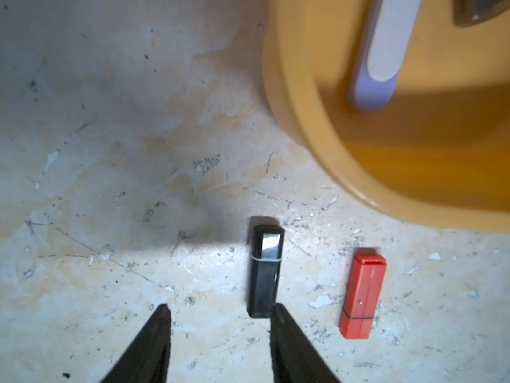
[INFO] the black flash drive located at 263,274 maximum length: 6 centimeters.
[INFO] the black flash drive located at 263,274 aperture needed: 2 centimeters.
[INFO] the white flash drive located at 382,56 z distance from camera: 10 centimeters.
